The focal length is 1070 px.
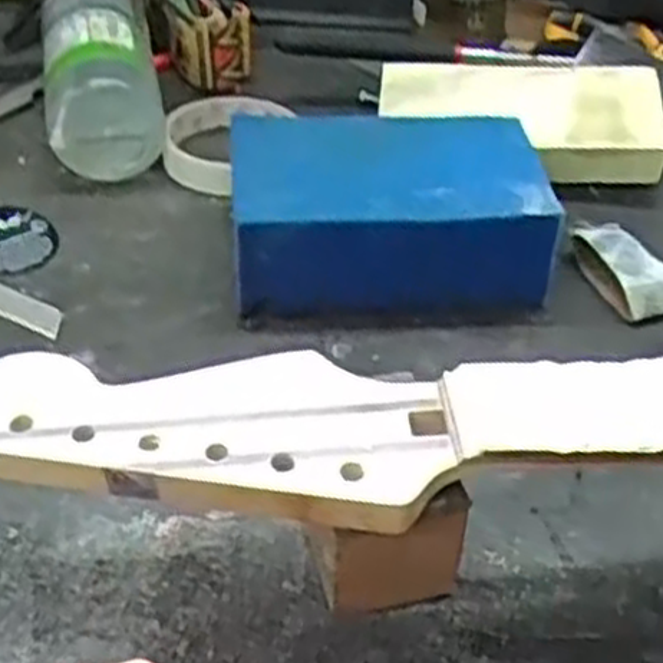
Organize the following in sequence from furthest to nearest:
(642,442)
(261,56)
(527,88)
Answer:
(261,56) → (527,88) → (642,442)

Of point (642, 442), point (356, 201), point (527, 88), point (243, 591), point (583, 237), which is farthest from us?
point (527, 88)

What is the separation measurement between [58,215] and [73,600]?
10.57 inches

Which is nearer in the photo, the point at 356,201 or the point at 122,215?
the point at 356,201

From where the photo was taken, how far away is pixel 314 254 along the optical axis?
52.2 centimetres

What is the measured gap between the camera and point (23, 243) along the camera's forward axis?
1.917 feet

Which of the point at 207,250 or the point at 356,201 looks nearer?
the point at 356,201

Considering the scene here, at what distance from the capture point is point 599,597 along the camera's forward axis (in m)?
0.41

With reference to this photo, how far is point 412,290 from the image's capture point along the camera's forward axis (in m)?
0.54

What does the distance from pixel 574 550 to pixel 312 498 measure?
0.440ft

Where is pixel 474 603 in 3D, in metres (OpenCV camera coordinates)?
(0.055, 0.105, 0.408)

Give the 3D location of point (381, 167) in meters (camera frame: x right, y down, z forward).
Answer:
(0.025, -0.083, 0.545)

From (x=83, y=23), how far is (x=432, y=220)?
0.863 ft

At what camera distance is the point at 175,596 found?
40.9 cm

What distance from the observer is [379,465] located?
1.201 ft

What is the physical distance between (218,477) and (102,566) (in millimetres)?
84

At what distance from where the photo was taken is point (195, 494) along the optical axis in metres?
0.37

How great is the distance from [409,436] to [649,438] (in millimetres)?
85

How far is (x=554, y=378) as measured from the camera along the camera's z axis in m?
0.39

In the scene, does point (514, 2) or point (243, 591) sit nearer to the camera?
point (243, 591)

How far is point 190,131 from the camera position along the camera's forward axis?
680 millimetres

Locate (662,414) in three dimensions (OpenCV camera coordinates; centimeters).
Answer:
(11.9, 3.0, 37.7)

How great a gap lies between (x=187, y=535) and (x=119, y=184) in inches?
10.87
